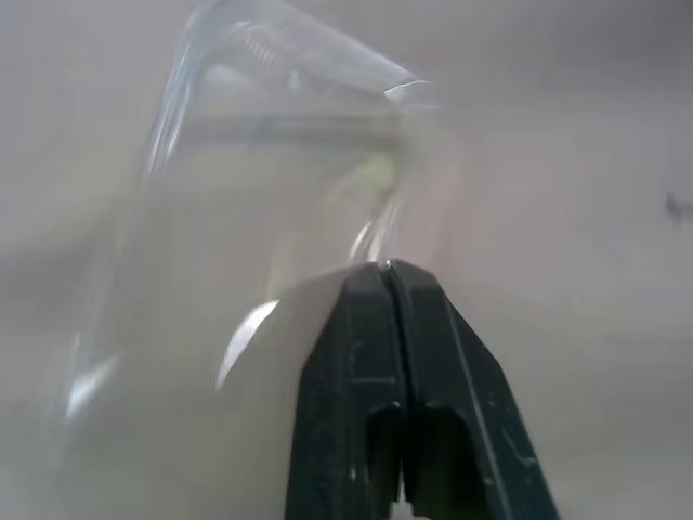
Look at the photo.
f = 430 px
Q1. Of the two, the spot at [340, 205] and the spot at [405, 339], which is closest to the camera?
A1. the spot at [405, 339]

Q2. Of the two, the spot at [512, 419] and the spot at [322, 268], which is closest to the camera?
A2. the spot at [512, 419]

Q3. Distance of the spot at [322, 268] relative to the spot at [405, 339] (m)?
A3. ~0.041m

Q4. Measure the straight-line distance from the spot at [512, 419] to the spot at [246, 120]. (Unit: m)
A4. ~0.092m

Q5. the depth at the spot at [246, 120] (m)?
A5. ~0.110m

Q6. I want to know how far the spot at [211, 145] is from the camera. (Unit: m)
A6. ~0.109m

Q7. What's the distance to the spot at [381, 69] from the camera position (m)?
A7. ~0.115m

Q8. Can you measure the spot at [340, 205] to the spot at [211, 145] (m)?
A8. ~0.037m

